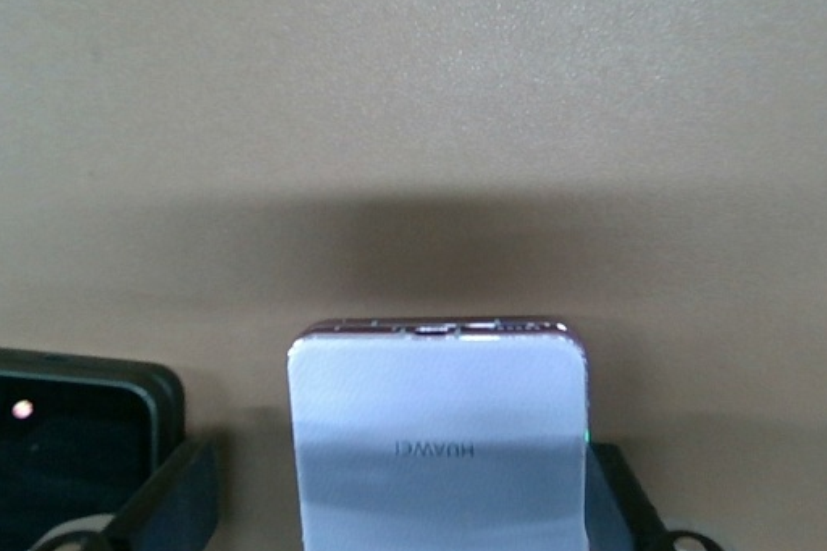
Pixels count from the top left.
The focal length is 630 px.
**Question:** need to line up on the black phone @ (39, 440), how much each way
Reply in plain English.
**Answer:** Approximately 9.6 cm to the left and 0.4 cm up.

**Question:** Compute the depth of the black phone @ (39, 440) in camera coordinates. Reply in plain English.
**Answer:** Estimated at 16.4 cm.

